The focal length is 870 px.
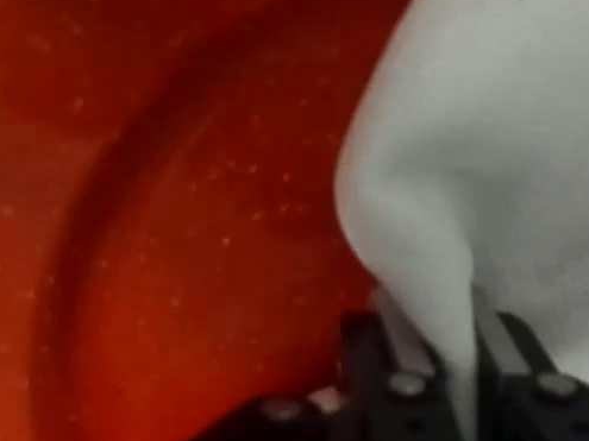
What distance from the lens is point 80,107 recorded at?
148 mm

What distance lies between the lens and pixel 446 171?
157 mm

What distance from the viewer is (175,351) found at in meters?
0.178

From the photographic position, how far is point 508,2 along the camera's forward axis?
14.7 cm

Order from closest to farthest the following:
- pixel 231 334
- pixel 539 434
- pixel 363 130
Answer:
pixel 539 434 < pixel 363 130 < pixel 231 334

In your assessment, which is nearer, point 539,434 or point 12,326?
point 539,434

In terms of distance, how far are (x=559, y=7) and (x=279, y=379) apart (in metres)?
0.092

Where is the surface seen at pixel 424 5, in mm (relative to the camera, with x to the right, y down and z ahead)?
(22, -36, 149)

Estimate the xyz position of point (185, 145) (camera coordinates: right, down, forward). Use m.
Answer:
(-0.020, -0.014, 0.161)

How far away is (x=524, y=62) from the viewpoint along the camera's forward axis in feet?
0.492

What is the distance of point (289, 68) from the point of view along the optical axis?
0.159 metres

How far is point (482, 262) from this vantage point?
0.164 meters

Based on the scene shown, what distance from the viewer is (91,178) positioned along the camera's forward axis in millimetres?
154

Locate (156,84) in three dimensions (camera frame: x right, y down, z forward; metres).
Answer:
(-0.024, -0.023, 0.151)

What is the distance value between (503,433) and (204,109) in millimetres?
76

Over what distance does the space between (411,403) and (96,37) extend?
0.077 metres

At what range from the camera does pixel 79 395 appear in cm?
17.4

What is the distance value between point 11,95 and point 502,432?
3.72 inches

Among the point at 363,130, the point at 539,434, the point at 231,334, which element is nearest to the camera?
the point at 539,434

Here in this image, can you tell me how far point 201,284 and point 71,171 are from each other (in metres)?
0.036

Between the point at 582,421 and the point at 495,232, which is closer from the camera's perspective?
the point at 582,421

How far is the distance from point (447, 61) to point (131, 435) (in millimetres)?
100

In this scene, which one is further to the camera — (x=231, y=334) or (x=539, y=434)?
(x=231, y=334)
